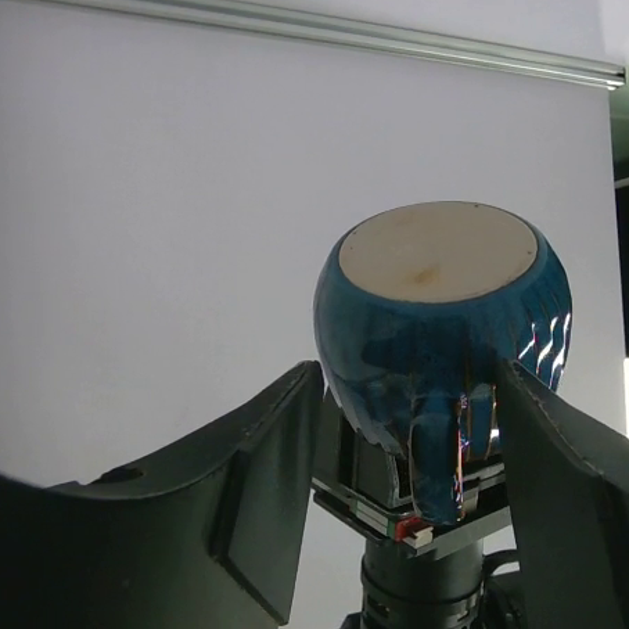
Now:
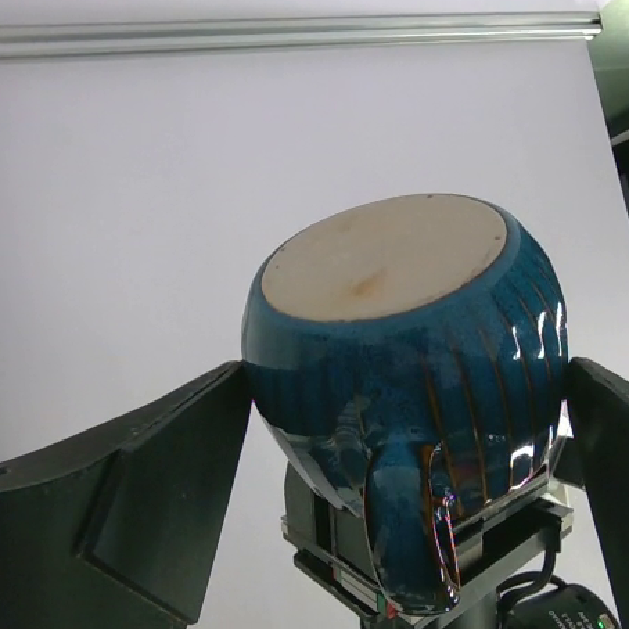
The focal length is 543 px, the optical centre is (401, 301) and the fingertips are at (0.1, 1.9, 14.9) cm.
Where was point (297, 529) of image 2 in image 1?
[322, 469]
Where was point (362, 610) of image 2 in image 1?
[373, 535]
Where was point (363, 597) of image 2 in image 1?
[375, 524]
